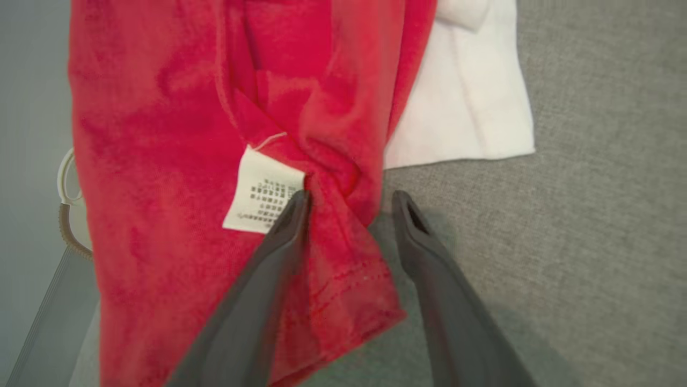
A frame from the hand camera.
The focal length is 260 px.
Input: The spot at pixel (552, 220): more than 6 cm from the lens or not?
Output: yes
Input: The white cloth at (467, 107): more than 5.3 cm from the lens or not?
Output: yes
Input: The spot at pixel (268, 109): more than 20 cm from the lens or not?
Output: no
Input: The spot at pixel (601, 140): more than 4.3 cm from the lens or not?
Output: yes
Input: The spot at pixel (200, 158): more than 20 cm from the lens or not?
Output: no
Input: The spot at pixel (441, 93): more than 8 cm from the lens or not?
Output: yes
